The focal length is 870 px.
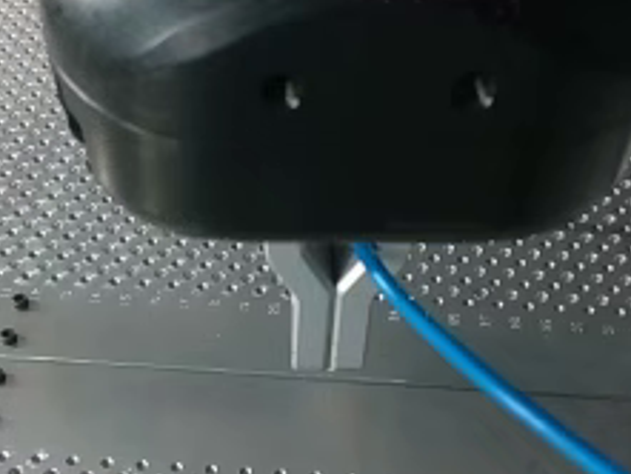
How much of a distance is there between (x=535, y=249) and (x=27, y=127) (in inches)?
15.88

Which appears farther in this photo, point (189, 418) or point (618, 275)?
point (618, 275)

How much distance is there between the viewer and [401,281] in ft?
1.96

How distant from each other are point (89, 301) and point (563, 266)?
1.074 ft

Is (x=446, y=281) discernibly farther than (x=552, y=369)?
Yes

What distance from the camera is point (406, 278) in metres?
0.60

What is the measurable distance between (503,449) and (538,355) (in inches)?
3.07

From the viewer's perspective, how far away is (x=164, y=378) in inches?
20.75

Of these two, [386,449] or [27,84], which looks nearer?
[386,449]

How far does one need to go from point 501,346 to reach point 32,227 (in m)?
0.34

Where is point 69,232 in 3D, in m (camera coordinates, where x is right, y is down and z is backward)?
(-0.175, -0.003, -0.612)

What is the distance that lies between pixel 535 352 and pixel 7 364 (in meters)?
0.34

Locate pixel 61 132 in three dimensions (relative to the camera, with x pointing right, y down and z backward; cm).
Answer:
(-20.2, -8.3, -69.0)

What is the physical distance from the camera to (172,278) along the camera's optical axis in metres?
0.59

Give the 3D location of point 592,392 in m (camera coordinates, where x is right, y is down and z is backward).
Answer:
(0.171, 0.097, -0.543)

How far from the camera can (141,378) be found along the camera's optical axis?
526 millimetres

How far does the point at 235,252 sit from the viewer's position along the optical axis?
0.61 meters

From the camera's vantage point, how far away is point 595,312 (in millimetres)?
591

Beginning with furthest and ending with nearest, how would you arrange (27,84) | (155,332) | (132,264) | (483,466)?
(27,84) > (132,264) > (155,332) > (483,466)

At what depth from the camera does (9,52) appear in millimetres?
761

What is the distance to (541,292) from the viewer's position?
1.969 ft

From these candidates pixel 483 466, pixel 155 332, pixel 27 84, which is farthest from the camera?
pixel 27 84

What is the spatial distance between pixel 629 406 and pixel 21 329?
38.4 cm
